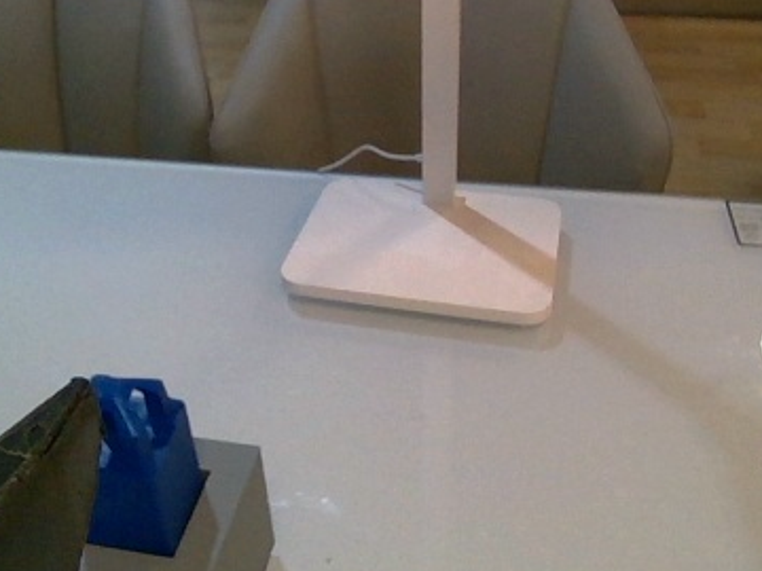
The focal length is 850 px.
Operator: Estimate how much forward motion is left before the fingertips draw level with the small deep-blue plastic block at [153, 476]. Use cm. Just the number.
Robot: 17.1
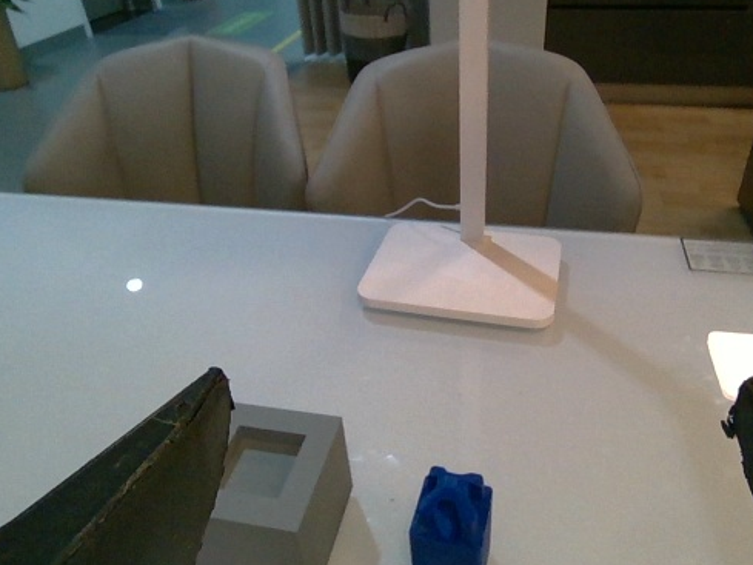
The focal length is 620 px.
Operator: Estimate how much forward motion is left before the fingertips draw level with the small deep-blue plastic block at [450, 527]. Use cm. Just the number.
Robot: 16.4
